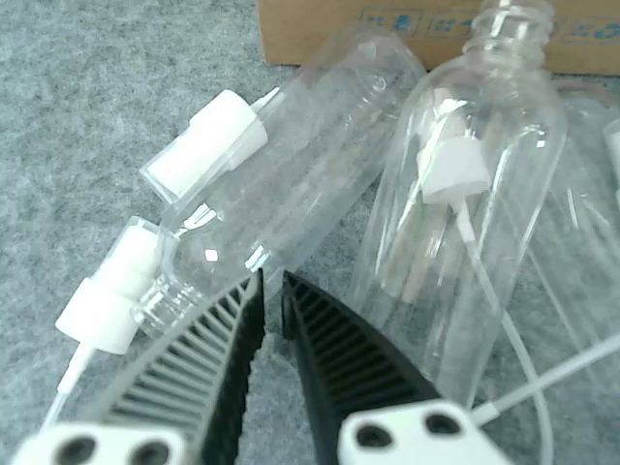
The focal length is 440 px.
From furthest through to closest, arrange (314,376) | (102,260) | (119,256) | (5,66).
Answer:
(5,66) > (102,260) > (119,256) > (314,376)

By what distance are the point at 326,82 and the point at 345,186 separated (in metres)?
0.043

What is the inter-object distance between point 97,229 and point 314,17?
4.40 inches

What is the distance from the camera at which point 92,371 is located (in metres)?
0.154

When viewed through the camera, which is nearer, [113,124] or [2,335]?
[2,335]

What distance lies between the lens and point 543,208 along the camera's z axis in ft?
0.542

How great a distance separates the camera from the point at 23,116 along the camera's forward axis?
0.615 ft

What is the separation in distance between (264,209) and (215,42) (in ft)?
0.294

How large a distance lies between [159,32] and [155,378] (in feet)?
0.549

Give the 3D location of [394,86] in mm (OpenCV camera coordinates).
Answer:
(33, -57, 167)

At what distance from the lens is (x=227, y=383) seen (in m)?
0.092

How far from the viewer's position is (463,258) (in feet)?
0.515

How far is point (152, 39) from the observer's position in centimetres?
19.9

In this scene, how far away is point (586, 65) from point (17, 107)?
0.767 feet

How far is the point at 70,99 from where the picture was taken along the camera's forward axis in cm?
18.9

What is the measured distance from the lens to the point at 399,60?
0.162 metres

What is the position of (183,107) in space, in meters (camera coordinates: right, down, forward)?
(-0.053, -0.054, 0.186)

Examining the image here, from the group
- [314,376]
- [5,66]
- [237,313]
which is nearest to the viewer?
[314,376]

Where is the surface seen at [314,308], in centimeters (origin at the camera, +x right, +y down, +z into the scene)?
(0.2, 2.0, 11.8)

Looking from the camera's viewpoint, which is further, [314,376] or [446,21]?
[446,21]

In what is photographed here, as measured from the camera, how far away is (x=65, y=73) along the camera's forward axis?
0.637 ft

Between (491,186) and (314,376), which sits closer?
(314,376)

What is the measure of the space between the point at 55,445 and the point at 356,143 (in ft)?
0.434
